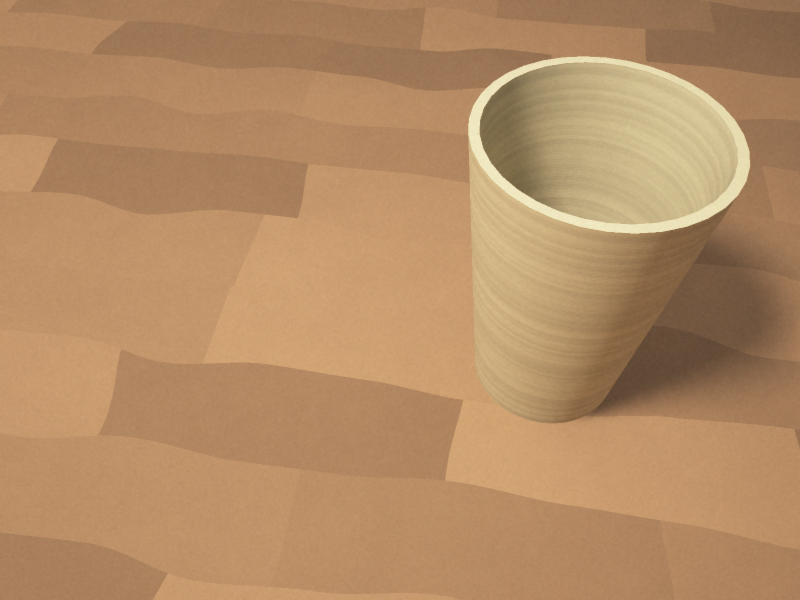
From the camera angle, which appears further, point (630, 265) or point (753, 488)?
point (753, 488)

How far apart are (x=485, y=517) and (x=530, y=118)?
0.423ft

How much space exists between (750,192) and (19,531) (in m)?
0.33

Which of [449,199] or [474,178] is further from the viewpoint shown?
[449,199]

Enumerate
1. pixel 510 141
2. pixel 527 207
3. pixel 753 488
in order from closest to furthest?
pixel 527 207 < pixel 510 141 < pixel 753 488

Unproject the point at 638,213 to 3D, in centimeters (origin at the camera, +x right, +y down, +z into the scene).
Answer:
(7.9, -2.8, 24.3)

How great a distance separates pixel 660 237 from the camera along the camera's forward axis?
176 mm

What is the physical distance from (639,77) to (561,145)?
0.03 meters

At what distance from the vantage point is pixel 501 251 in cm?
20.2

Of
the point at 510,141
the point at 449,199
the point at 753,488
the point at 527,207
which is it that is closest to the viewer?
the point at 527,207

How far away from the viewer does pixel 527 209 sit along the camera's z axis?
7.11 inches

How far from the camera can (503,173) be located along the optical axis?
0.772 ft

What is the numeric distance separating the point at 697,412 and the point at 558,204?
92 millimetres

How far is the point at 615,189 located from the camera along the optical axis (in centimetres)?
24.5

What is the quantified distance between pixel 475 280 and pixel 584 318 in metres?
0.04

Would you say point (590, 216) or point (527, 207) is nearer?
point (527, 207)

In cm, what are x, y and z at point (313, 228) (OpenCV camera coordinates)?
(-3.8, -3.2, 32.6)

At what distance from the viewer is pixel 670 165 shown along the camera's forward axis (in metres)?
0.23

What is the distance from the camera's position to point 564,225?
0.18 m

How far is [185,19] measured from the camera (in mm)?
435

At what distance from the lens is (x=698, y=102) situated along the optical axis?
20.9 cm

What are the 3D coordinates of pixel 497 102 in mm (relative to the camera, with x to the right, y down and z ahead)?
(28, -57, 213)

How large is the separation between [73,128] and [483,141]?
0.814ft
